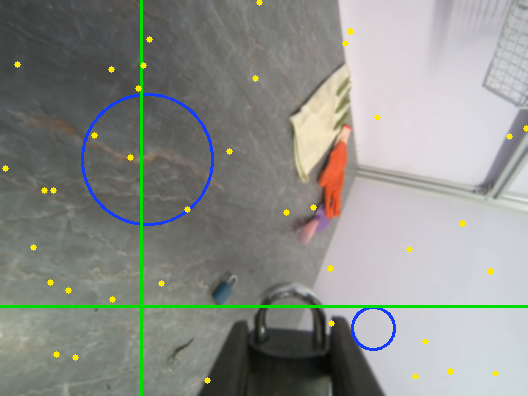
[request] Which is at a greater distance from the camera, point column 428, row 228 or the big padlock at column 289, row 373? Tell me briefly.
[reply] Point column 428, row 228 is the more distant one.
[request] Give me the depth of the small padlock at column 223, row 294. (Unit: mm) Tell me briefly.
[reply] The depth is 342 millimeters.
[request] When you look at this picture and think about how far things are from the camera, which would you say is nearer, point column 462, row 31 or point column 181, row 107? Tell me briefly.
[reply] Point column 181, row 107, I think.
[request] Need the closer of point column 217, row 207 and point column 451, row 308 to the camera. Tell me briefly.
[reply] Pretty sure it's point column 217, row 207.
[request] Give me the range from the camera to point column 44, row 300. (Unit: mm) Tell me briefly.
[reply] The camera is 189 millimeters from point column 44, row 300.
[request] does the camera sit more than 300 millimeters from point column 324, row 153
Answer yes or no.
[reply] Yes
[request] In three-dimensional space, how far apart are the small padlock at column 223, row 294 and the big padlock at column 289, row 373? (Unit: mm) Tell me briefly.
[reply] That's roughly 276 millimeters.
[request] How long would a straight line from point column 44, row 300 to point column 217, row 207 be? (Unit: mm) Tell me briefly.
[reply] I get 167 millimeters.
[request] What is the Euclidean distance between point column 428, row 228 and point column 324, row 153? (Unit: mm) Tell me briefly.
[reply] The distance is about 436 millimeters.
